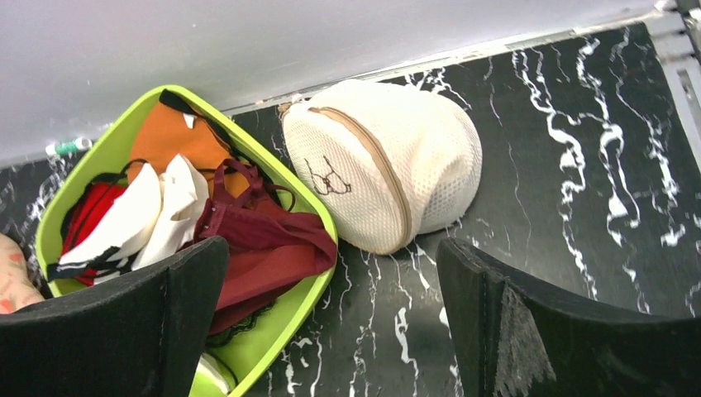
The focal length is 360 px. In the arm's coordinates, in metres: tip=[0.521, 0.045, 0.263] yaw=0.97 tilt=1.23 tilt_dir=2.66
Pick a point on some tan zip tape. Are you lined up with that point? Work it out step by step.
Tan zip tape: at (366, 136)
Going straight down, the gripper lands at: (412, 291)
Gap right in the picture: about -0.005 m
Gap up in the picture: about 0.096 m
Picture right, in the arm's axes = (cos(yaw), sin(yaw)) = (cos(0.97), sin(0.97)) = (0.565, 0.825)
Picture up, in the arm's axes = (-sin(yaw), cos(yaw)) = (-0.825, 0.565)
Move = gap right * picture right + gap up * picture up = -0.005 * (0.565, 0.825) + 0.096 * (-0.825, 0.565) = (-0.082, 0.050) m
New position = tip + move = (0.521, 0.045) + (-0.082, 0.050) = (0.439, 0.095) m
Length of the move = sqrt((-0.082)^2 + 0.050^2) = 0.096 m
Lined up (within 0.02 m)? 0.096 >= 0.02, so no
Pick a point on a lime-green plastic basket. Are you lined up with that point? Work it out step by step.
Lime-green plastic basket: at (249, 355)
Going straight down, the gripper lands at: (412, 291)
Gap right in the picture: about -0.173 m
Gap up in the picture: about -0.063 m
Picture right, in the arm's axes = (cos(yaw), sin(yaw)) = (cos(0.97), sin(0.97)) = (0.565, 0.825)
Picture up, in the arm's axes = (-sin(yaw), cos(yaw)) = (-0.825, 0.565)
Move = gap right * picture right + gap up * picture up = -0.173 * (0.565, 0.825) + (-0.063) * (-0.825, 0.565) = (-0.046, -0.178) m
New position = tip + move = (0.521, 0.045) + (-0.046, -0.178) = (0.475, -0.133) m
Length of the move = sqrt((-0.046)^2 + (-0.178)^2) = 0.184 m
Lined up (within 0.02 m)? 0.184 >= 0.02, so no
